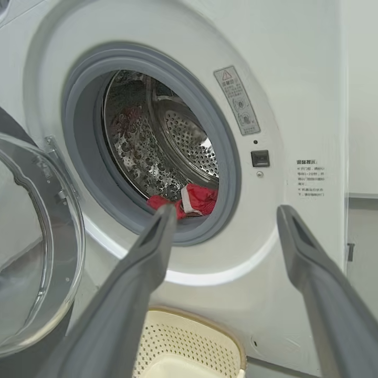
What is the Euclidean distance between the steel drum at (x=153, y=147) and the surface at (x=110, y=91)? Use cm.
around 26.3 centimeters
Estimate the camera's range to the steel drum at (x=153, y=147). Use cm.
around 71.5 centimeters
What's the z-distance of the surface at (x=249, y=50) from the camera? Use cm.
around 22.2 centimeters
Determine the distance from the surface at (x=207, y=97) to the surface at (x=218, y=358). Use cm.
around 45.9 centimeters
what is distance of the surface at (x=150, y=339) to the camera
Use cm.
around 54.4 centimeters
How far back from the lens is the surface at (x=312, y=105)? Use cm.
around 21.8 centimeters
